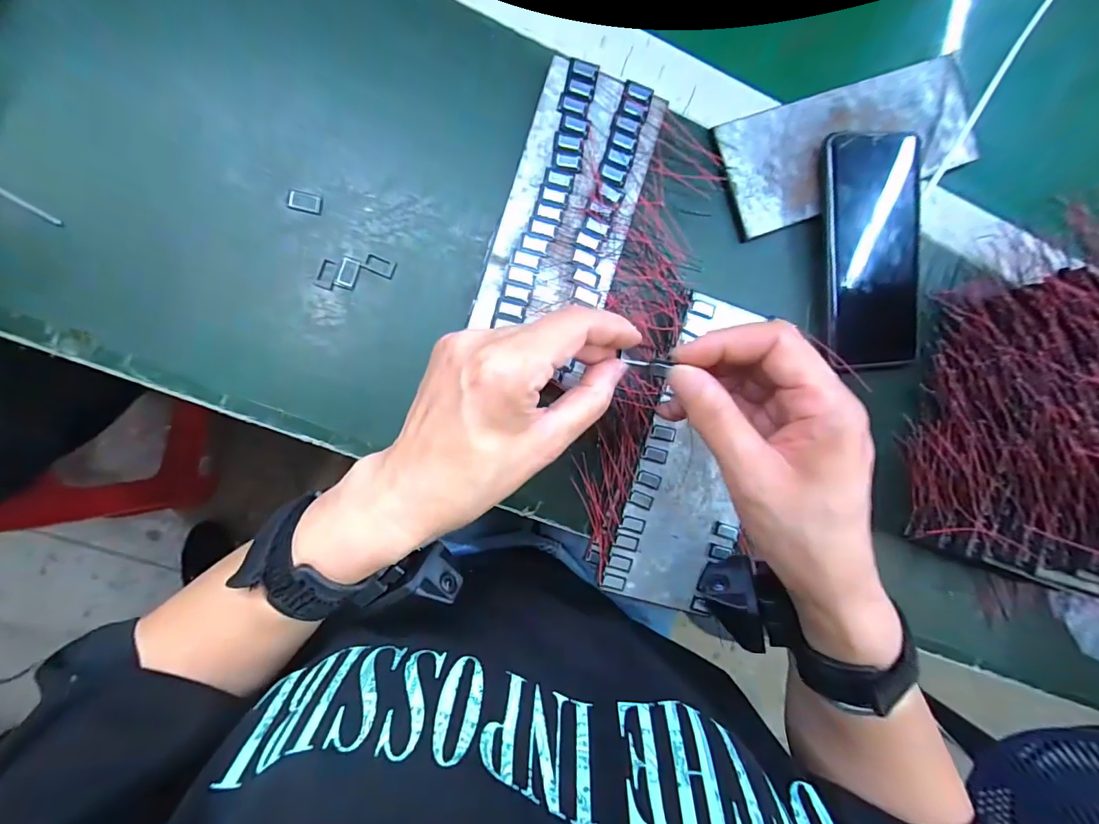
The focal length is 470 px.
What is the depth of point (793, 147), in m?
0.339
